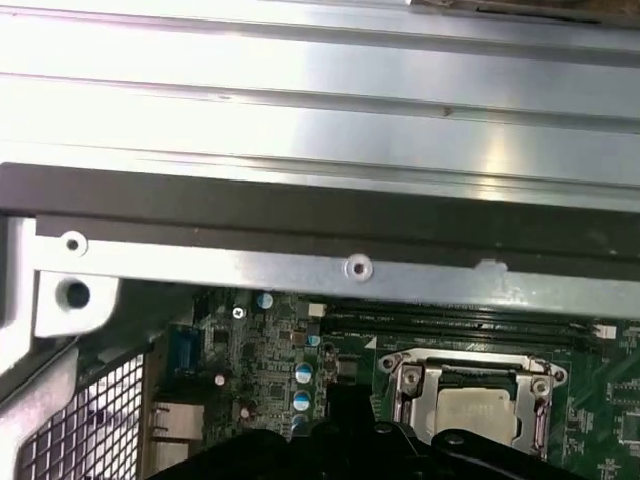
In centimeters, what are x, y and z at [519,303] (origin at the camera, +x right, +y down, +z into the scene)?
(3.5, 1.1, 7.1)

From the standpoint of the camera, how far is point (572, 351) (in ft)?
0.718

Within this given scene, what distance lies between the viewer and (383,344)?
219 millimetres

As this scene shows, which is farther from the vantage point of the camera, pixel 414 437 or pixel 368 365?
pixel 368 365

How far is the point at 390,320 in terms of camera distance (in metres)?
0.218

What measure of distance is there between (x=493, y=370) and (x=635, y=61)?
0.685 ft

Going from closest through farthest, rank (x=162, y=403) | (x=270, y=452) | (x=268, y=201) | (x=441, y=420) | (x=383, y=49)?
(x=268, y=201) < (x=270, y=452) < (x=162, y=403) < (x=441, y=420) < (x=383, y=49)

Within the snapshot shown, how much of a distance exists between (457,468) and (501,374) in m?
0.130

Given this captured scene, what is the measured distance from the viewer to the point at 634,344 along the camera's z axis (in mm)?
219

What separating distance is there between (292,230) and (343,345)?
0.161 meters

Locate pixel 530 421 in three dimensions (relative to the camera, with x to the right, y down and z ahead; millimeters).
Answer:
(111, 96, 212)

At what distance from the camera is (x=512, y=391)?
8.41 inches

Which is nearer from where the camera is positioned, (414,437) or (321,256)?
(321,256)

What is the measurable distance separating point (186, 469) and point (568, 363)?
0.211 metres

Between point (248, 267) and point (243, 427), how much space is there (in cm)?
17.9

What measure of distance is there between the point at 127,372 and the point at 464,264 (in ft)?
0.504

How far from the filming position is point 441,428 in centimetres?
21.2

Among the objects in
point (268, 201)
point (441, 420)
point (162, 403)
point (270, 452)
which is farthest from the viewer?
point (441, 420)

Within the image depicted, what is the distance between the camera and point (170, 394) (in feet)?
0.647

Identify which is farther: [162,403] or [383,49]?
[383,49]

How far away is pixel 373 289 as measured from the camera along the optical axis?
0.231 feet

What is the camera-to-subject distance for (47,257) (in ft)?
0.234

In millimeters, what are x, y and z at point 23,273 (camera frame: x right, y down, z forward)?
(-53, 6, 72)
